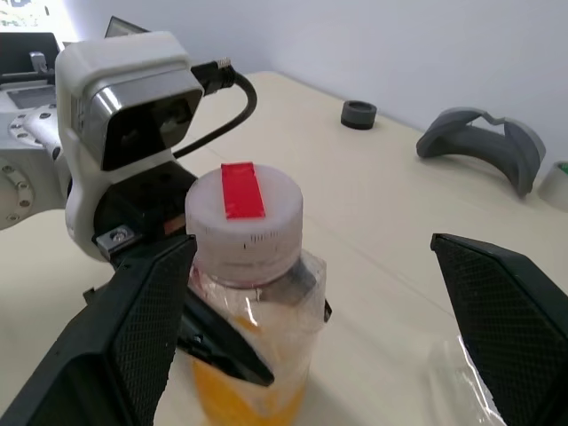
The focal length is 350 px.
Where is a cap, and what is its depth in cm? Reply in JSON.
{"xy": [247, 252], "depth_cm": 11.9}
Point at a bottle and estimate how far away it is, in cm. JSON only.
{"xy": [253, 272], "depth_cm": 12.5}
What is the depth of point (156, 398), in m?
0.072
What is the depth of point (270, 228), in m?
0.118
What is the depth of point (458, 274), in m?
0.089
